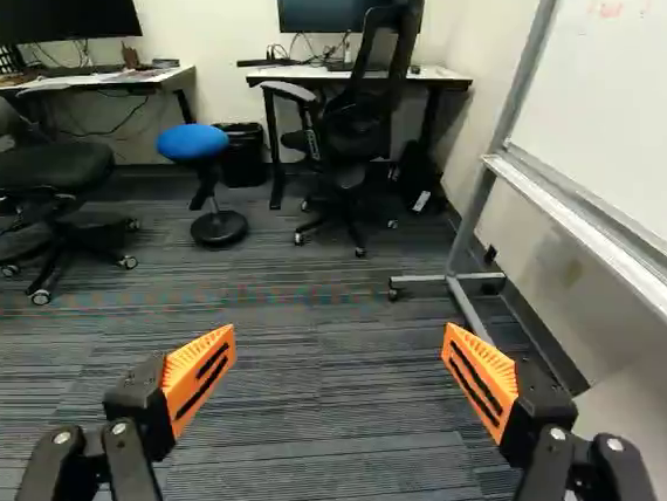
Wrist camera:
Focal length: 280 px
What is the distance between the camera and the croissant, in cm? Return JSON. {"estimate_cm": null}
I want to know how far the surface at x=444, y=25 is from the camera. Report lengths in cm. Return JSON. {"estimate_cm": 189}
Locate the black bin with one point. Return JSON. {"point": [245, 158]}
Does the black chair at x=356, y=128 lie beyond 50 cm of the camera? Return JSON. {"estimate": true}
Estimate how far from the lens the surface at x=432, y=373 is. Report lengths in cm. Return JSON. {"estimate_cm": 101}
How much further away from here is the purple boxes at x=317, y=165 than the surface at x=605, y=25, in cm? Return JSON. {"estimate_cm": null}
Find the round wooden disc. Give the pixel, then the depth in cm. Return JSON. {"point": null, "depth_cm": null}
